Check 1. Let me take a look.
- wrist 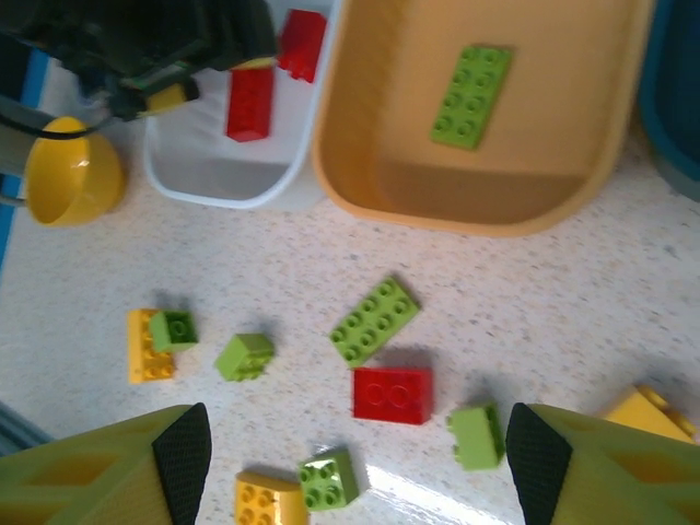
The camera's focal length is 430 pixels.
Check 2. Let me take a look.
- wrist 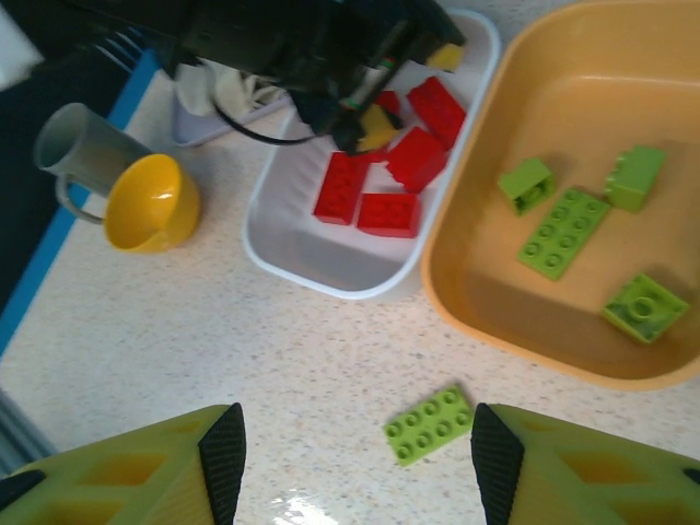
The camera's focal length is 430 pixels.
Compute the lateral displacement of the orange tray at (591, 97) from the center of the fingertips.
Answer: right by 182 mm
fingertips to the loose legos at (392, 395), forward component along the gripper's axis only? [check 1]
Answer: approximately 134 mm
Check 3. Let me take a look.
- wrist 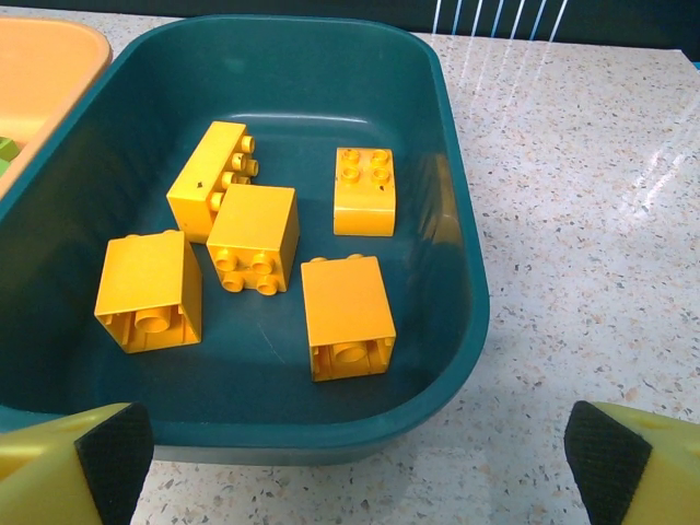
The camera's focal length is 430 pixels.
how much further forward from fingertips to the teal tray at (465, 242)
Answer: approximately 65 mm
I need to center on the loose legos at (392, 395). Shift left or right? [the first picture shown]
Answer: right
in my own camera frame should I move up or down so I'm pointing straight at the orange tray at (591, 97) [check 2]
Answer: up
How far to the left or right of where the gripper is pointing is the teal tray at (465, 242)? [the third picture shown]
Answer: right by 37 mm
